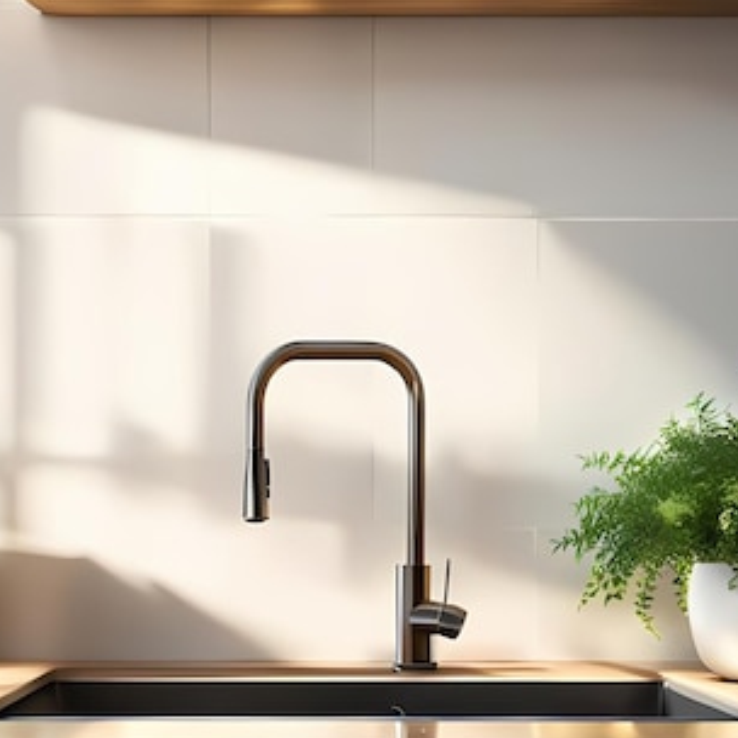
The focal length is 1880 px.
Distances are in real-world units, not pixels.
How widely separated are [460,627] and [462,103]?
0.64m

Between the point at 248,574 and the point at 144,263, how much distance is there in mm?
394

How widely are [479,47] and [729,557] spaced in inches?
27.1

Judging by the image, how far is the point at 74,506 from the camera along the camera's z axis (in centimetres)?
225

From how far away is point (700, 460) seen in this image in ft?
6.85

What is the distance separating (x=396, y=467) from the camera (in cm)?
227

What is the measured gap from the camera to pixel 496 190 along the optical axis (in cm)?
229

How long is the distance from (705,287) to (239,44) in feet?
2.07

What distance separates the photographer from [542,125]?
229 cm

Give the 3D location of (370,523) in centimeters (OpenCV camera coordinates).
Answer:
(0, 19, 226)

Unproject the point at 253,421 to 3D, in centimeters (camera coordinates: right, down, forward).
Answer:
(-13, 6, 208)

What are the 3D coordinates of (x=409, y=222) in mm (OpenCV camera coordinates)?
(47, -175, 2279)

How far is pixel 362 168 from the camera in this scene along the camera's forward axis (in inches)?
89.7

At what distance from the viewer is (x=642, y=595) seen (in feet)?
6.98

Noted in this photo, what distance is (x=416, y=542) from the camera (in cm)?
215

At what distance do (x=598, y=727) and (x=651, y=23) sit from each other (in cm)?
99

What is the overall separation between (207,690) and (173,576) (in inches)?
7.7

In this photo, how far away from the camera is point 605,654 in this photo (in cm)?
225
